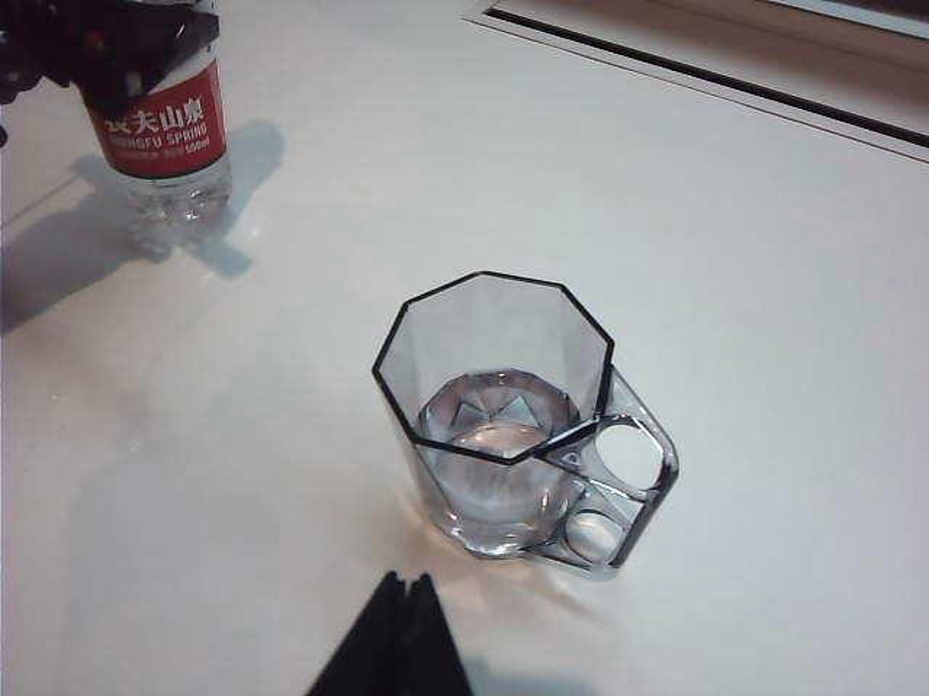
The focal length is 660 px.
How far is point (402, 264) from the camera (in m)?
0.391
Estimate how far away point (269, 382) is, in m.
0.339
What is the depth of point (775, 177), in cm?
44.1
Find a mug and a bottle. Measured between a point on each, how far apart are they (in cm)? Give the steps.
Mug: at (498, 377), depth: about 27.8 cm
Bottle: at (166, 148), depth: about 33.3 cm
Offset in the image plane: about 19.9 cm
Depth offset = 33.3 - 27.8 = 5.5 cm
Distance = sqrt(offset in the image plane^2 + depth offset^2) = sqrt(19.9^2 + 5.5^2) = 20.6 cm
